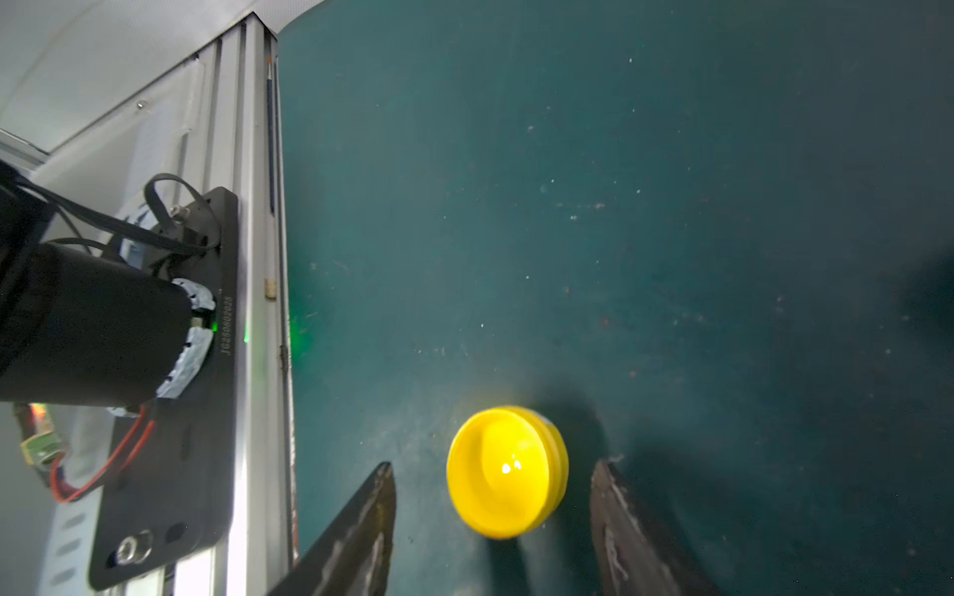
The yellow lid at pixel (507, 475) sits 6 millimetres from the gripper's fingertips.
